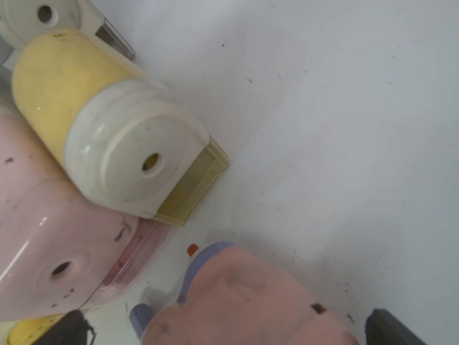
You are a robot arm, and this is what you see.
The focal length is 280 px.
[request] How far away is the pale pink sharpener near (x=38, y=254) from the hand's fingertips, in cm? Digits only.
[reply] 6.1
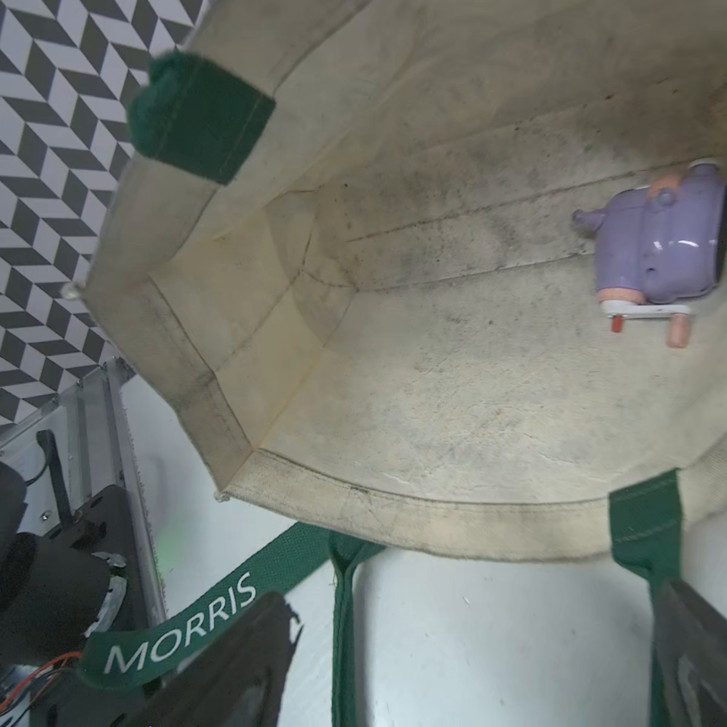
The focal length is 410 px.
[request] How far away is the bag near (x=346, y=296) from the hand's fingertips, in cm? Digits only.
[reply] 30.0
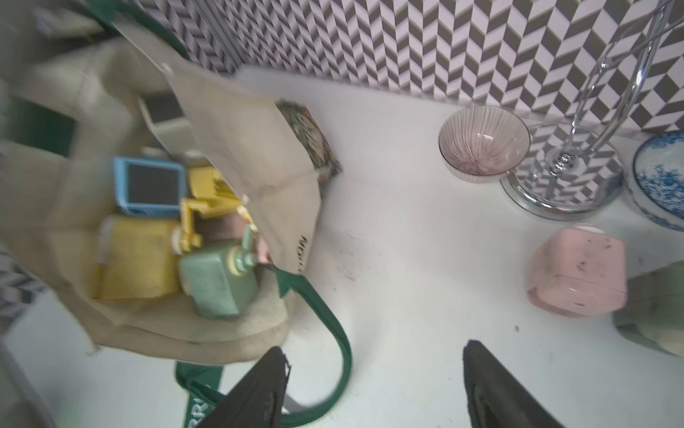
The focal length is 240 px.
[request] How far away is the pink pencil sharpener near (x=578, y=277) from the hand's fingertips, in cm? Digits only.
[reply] 24.3
